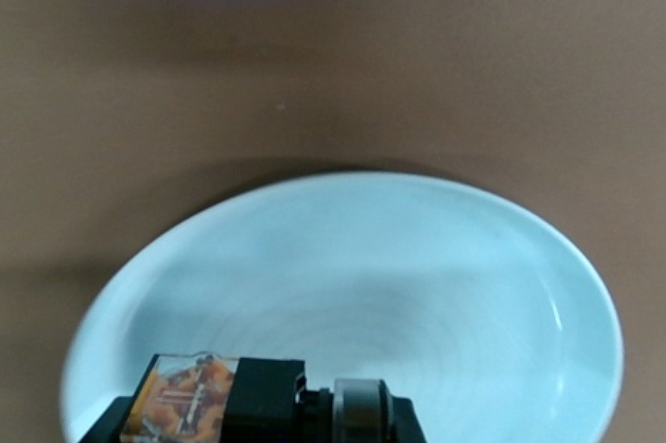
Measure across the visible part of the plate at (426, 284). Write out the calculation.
Actual size ≈ 16.8 cm
Edges: (102, 291), (621, 357)
Size in pixels = √((621 − 102)² + (357 − 291)²) = 523 px
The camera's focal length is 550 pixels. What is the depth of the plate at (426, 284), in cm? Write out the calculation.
Depth = focal length × actual size ÷ size in pixels = 550 × 16.8 ÷ 523 = 17.7 cm
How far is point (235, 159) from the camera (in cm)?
16.2
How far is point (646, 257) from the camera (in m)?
0.19
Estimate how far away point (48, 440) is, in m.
0.21
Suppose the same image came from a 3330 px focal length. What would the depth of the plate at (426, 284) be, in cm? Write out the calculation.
Depth = focal length × actual size ÷ size in pixels = 3330 × 16.8 ÷ 523 = 107.0 cm
